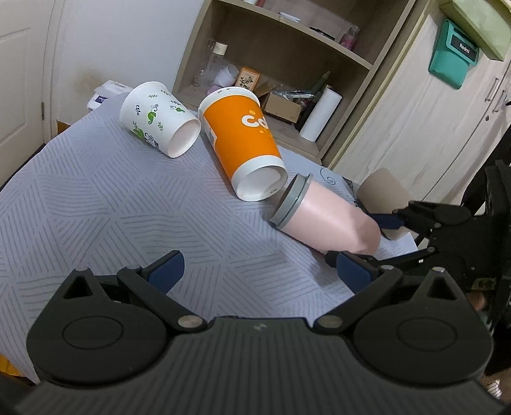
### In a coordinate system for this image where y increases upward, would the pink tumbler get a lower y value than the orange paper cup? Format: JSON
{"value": "yes"}

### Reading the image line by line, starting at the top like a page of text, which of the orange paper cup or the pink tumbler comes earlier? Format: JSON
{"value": "the orange paper cup"}

